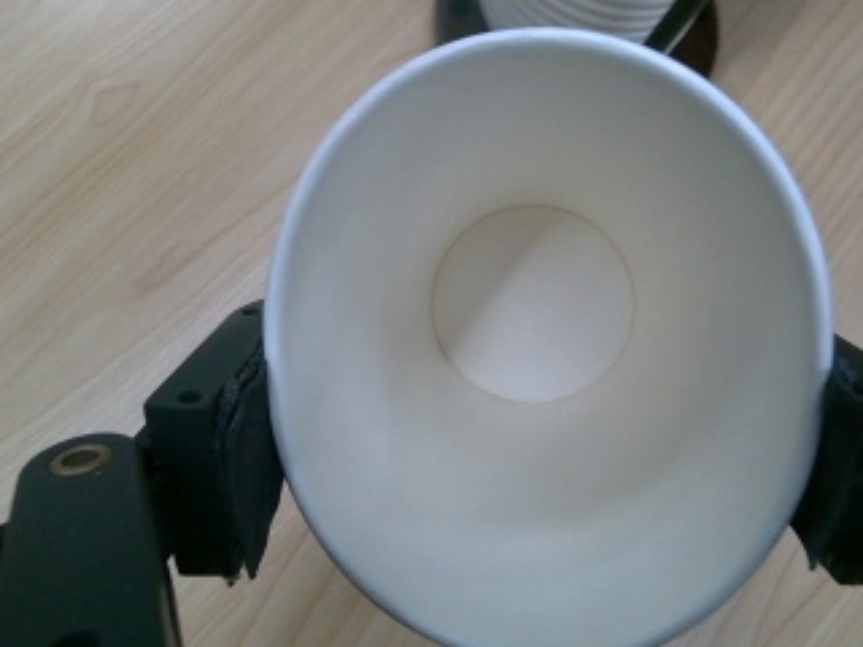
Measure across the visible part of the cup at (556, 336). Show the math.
True size ≈ 7.6 cm
Opposite edges: (268, 336), (831, 336)
Size in pixels = 831 − 268 = 563 px
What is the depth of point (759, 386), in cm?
8.7
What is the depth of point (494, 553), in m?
0.089
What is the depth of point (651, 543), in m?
0.087
